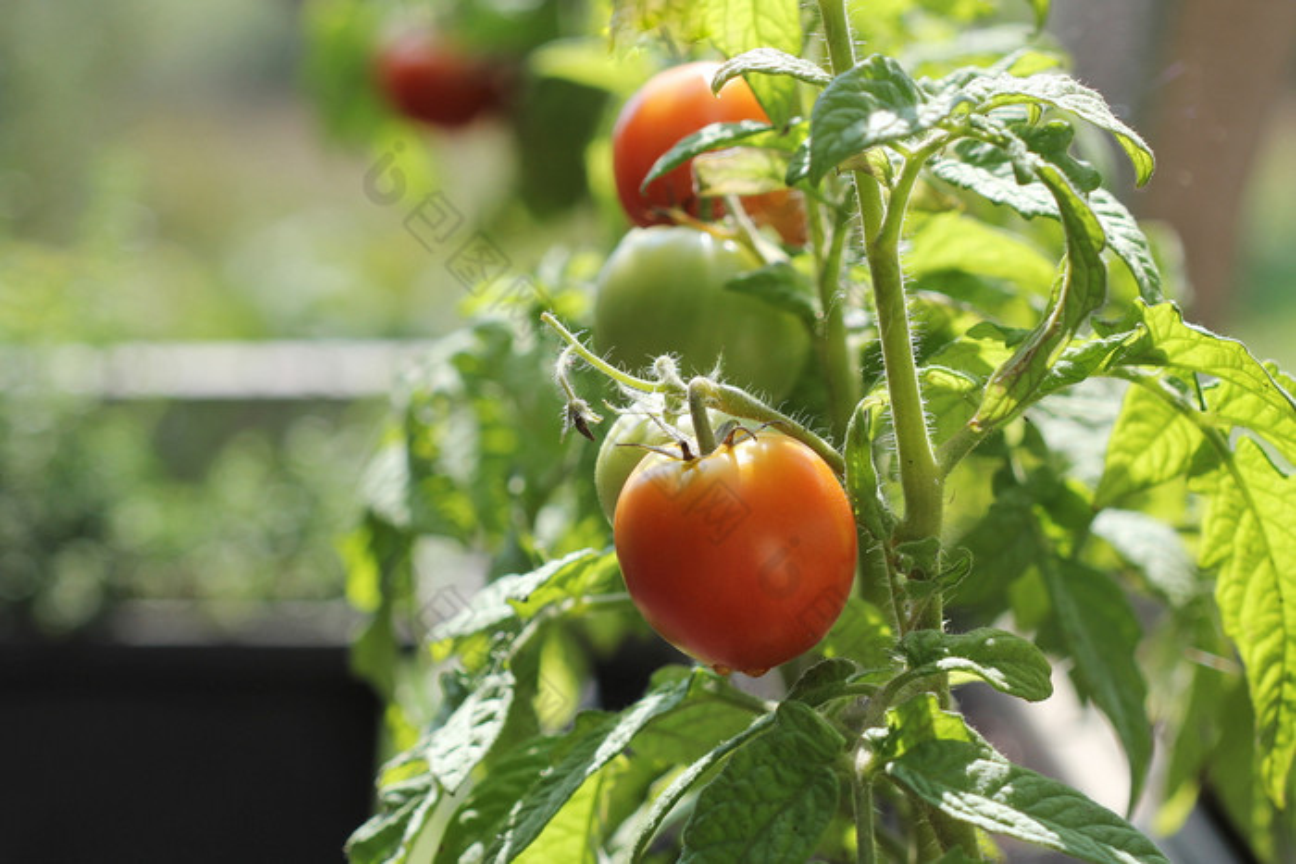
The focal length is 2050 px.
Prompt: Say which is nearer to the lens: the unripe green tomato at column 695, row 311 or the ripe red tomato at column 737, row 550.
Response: That would be the ripe red tomato.

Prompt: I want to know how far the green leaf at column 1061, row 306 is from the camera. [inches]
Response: 19.7 in from the camera.

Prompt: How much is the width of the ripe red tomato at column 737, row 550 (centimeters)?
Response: 6.4 cm

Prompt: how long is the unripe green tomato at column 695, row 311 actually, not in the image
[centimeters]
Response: Around 6.7 cm, longest side.

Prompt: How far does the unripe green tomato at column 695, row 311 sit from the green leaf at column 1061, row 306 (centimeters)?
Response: Straight line: 14.3 cm.

